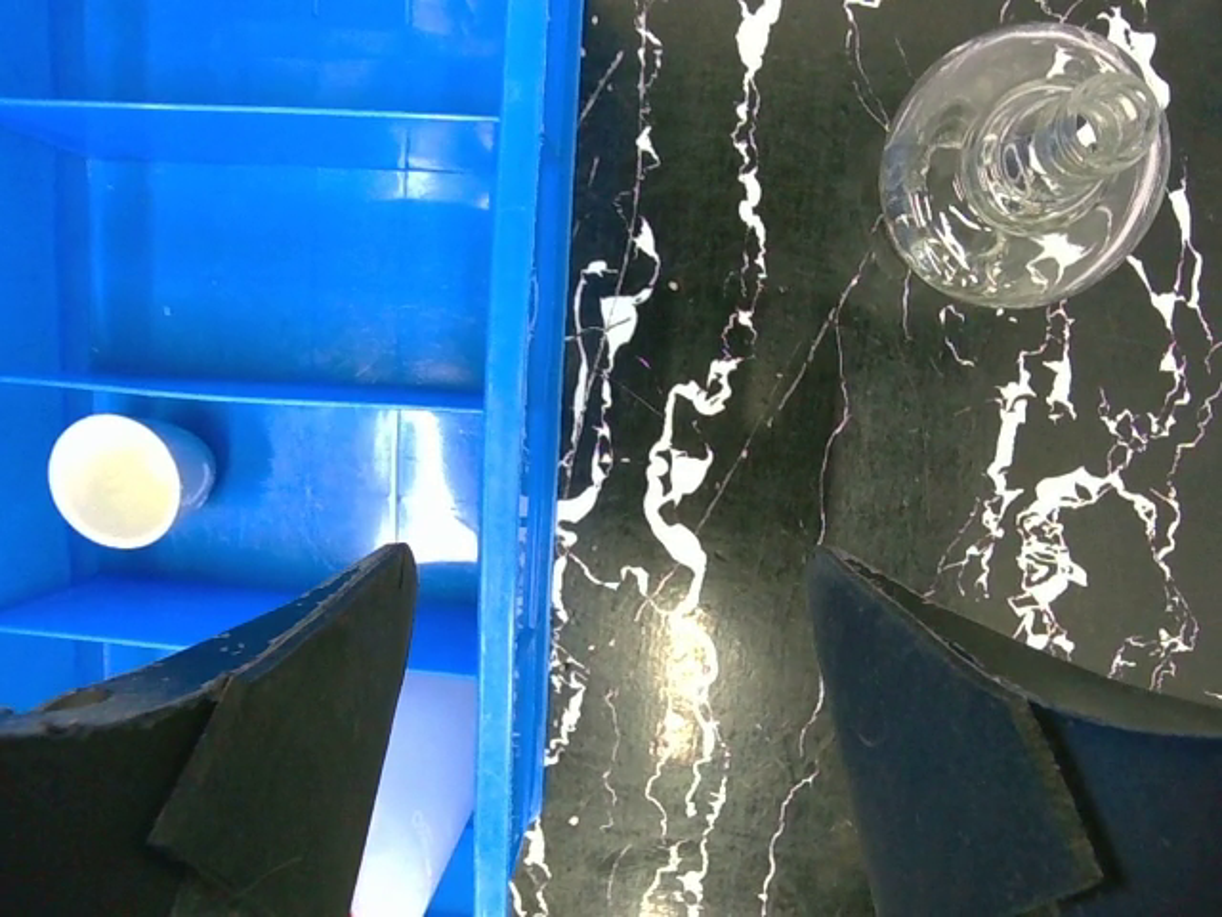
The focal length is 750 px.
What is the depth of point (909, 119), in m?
0.21
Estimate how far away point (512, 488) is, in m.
0.20
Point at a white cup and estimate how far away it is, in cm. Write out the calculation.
Position in the image: (119, 478)
Opposite edges: (115, 549), (141, 421)
Apparent span = √((141 − 115)² + (549 − 421)²) = 131 px
Physical span ≈ 4.6 cm
Depth = focal length × physical span ÷ apparent span = 750 × 4.6 ÷ 131 = 26.3 cm
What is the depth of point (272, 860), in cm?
8.7
